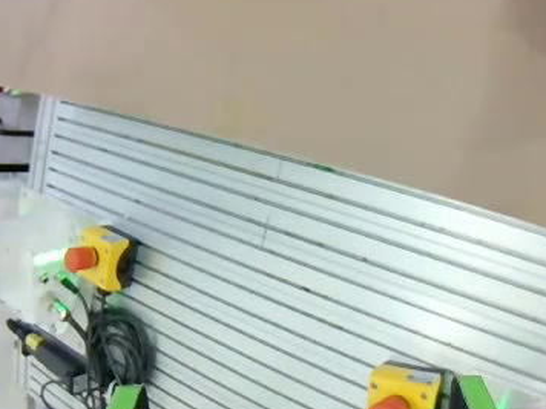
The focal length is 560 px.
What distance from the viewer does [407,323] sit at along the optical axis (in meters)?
0.616

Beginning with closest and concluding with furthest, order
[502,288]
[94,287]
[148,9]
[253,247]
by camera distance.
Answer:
[502,288] < [148,9] < [253,247] < [94,287]

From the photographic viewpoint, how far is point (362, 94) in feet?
1.605

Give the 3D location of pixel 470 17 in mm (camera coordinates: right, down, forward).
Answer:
(164, -160, 434)

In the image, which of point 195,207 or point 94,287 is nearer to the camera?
point 195,207

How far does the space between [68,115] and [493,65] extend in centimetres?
73.0

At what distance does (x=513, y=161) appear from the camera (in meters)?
0.423

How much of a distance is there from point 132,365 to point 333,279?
369 mm

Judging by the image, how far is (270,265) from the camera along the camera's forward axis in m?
0.710

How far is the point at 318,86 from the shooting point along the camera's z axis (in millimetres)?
512

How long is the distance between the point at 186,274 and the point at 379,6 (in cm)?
47.1

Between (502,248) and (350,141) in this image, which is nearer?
(350,141)

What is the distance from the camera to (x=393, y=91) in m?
0.473

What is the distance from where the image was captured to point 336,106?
1.649 ft

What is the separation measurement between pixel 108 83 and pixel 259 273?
1.015 ft

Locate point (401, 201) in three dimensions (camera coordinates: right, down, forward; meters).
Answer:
(0.144, -0.004, 0.616)

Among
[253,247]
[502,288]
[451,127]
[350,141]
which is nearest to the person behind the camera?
[451,127]

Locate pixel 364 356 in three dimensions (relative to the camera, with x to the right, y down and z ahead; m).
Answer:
(0.109, 0.181, 0.646)

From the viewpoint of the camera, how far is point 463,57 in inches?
17.28

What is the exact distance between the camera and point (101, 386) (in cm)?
84.7

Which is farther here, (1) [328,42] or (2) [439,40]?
(1) [328,42]

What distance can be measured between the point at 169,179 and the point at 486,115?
1.601ft

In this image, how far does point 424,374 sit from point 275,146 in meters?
0.295
